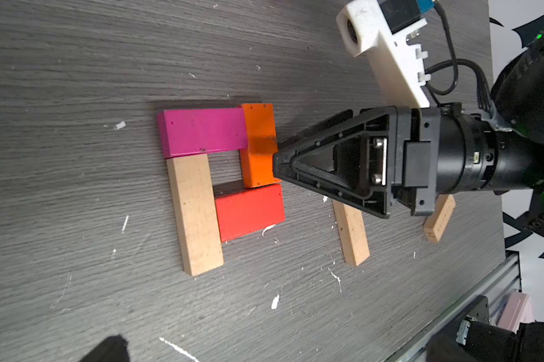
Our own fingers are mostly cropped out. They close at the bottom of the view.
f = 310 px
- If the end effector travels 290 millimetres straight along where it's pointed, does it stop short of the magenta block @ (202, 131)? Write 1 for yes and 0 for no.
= 0
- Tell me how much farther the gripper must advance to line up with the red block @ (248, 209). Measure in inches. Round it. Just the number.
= 5
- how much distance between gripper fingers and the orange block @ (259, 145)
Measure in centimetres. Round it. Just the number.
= 16
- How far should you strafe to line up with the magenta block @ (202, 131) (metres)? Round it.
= left: 0.05
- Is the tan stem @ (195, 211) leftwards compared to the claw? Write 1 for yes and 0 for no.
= 1
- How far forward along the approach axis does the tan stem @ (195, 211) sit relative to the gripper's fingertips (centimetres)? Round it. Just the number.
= 11
